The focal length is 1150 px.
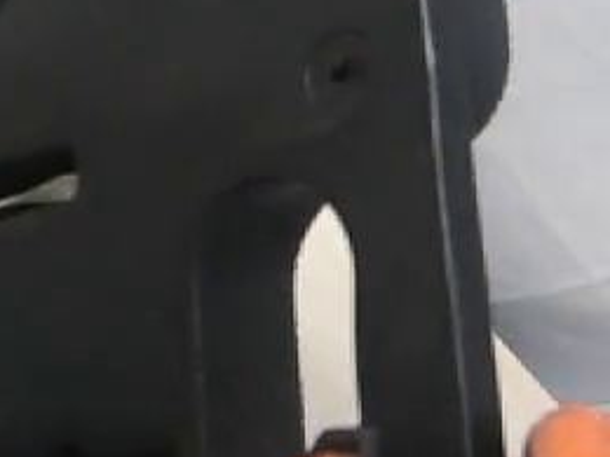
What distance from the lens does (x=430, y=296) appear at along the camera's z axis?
110 millimetres

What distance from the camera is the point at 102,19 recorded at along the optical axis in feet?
0.481

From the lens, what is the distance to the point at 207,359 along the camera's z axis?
0.449ft

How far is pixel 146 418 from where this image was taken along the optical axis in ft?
0.469

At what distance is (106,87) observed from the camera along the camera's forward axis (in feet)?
0.480

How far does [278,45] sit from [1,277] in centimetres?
5.7

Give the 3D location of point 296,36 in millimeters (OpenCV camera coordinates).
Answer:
(-1, -21, 125)

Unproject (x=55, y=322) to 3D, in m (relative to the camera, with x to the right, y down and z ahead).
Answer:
(-0.031, 0.012, 0.154)

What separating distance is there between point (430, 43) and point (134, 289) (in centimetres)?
5.2

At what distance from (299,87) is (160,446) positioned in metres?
0.048

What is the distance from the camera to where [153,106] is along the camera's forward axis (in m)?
0.141

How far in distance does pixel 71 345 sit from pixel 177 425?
21mm

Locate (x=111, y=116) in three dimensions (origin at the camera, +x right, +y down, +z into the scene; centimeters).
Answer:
(-2.3, -1.4, 14.6)

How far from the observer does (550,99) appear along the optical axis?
499 millimetres

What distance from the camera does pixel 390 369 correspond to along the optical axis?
113 millimetres

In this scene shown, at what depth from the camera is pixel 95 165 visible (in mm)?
148

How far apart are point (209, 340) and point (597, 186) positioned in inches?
16.34
